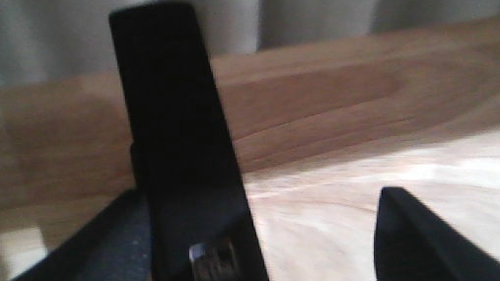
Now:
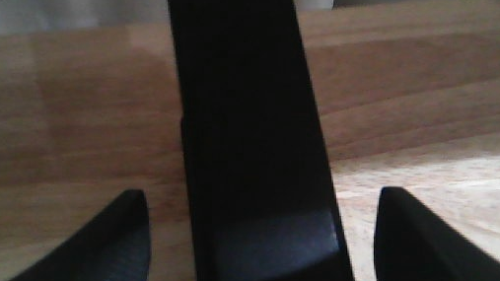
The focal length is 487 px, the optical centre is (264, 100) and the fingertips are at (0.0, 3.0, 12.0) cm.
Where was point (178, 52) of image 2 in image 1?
[127, 95]
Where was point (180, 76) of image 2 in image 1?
[129, 112]
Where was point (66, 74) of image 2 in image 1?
[29, 120]
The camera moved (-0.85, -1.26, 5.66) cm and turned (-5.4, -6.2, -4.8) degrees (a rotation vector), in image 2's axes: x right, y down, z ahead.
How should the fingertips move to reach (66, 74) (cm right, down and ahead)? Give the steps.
In image 1: (29, 120)
Lens distortion: small
Corrected for the turn = (29, 120) rotated by (5.4, 6.2, 4.8) degrees = (92, 57)
Parallax in x = 92 - 66 = 26 px
Pixels from centre = 92 - 264 = -172 px
Depth = (focal length * move right - pixels from centre * move ahead) / parallax = (487 * (-0.85) - (-172) * 5.66) / 26 = (-413.95 - (-973.52)) / 26 = 559.57 / 26 = 21.5 cm
Right of the camera = (x - centre x) * depth / focal length = (66 - 264) * 21.5 / 487 = -8.7 cm
Down from the camera = (y - centre y) * depth / focal length = (74 - 100) * 21.5 / 487 = -1.1 cm
Offset = (right, down, depth) - fingertips = (-8.7, -1.1, 21.5) - (0.0, 3.0, 12.0) = (-8.7, -4.1, 9.5) cm
Would closing now pinch that exact spot? no
